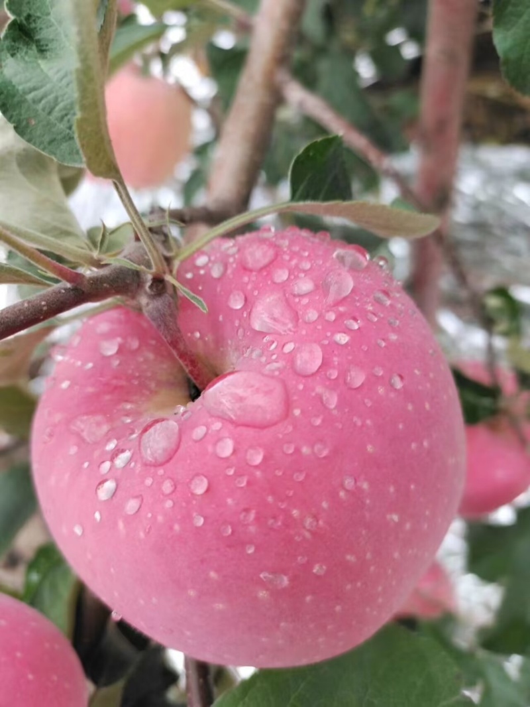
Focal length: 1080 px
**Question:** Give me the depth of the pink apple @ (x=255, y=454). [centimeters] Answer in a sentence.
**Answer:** Relative to the camera, the pink apple @ (x=255, y=454) sits at a depth of 18 centimeters.

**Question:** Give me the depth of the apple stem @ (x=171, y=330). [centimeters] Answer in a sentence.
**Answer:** Relative to the camera, the apple stem @ (x=171, y=330) sits at a depth of 19 centimeters.

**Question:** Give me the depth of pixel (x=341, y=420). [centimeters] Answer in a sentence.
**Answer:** Relative to the camera, pixel (x=341, y=420) sits at a depth of 18 centimeters.

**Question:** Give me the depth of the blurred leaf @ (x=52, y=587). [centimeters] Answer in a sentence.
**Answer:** Relative to the camera, the blurred leaf @ (x=52, y=587) sits at a depth of 29 centimeters.

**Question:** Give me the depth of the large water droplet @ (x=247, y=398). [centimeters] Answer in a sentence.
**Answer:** Relative to the camera, the large water droplet @ (x=247, y=398) sits at a depth of 18 centimeters.

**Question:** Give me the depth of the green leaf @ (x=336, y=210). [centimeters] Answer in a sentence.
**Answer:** Relative to the camera, the green leaf @ (x=336, y=210) sits at a depth of 21 centimeters.

